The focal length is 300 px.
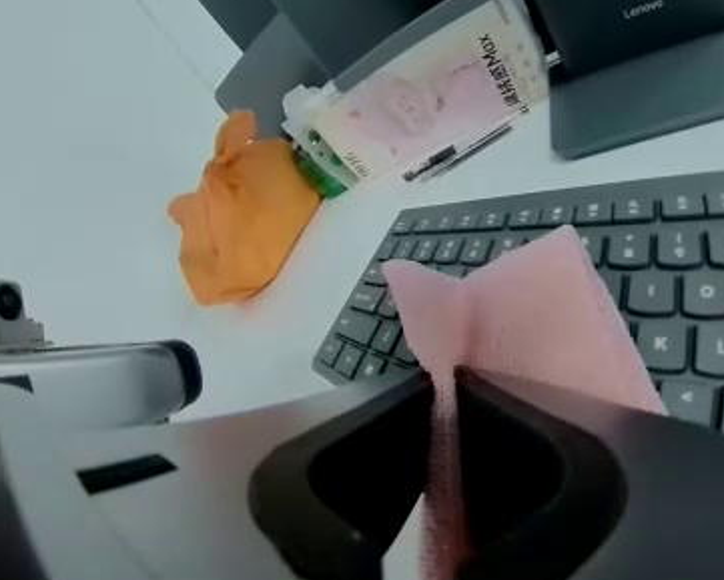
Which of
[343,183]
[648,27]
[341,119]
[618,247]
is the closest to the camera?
[618,247]

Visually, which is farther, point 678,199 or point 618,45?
point 618,45

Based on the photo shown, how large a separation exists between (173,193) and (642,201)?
2.681 ft

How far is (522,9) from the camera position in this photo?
6.69 inches

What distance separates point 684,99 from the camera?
9.4cm

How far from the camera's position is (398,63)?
0.246 metres

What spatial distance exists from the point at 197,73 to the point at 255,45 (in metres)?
0.514

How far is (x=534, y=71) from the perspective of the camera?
0.203m

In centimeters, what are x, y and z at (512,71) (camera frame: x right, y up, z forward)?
(13.4, 20.4, 21.1)

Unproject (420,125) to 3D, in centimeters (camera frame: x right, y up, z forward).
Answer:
(5.8, 18.1, 29.8)

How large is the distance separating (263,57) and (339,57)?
0.242m

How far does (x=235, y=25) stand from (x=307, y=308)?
56.3 cm

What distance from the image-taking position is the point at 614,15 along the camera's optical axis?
4.84 inches

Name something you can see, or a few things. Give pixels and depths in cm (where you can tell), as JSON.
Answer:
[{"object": "box", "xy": [418, 103], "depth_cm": 27.7}, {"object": "cloth", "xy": [508, 312]}]

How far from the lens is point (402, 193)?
0.300m

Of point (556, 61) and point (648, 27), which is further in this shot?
point (556, 61)

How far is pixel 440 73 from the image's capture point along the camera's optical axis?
24.1 cm

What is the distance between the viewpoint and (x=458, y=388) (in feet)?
0.334
